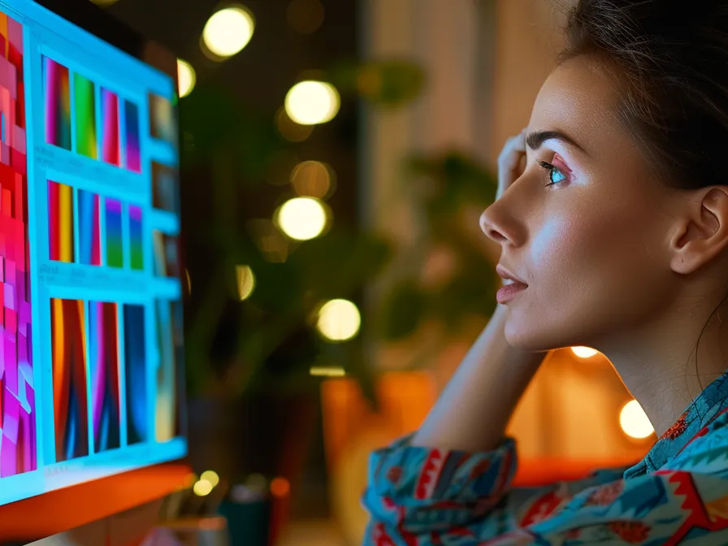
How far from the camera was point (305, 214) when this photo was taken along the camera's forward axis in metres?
2.38

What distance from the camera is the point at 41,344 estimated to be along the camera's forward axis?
69 cm

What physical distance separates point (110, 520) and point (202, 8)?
70.6 inches

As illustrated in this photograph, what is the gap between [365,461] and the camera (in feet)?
6.04

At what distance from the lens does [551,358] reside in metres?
2.55

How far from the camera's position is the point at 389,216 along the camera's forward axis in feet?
8.56

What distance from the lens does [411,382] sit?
2174 millimetres

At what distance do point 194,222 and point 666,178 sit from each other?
5.58 feet

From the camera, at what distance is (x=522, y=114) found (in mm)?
2780

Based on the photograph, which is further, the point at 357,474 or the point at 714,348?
the point at 357,474

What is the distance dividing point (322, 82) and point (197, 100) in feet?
1.48

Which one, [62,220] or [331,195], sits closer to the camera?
[62,220]

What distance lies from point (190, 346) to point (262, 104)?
0.99m

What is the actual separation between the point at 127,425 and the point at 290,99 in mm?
1568

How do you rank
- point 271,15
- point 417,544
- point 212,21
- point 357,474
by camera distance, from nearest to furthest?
point 417,544 < point 357,474 < point 212,21 < point 271,15

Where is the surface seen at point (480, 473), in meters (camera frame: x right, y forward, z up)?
(0.10, 0.95, -0.17)

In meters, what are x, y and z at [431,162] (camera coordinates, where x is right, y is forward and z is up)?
(0.13, 2.19, 0.22)

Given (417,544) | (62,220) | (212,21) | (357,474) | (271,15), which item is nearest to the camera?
(62,220)

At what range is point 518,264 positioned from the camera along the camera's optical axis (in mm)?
785

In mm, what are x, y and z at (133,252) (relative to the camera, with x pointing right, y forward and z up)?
(-177, 855, 16)

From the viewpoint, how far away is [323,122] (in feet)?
8.60

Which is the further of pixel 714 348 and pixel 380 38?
pixel 380 38

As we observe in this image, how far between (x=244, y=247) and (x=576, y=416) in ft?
3.79
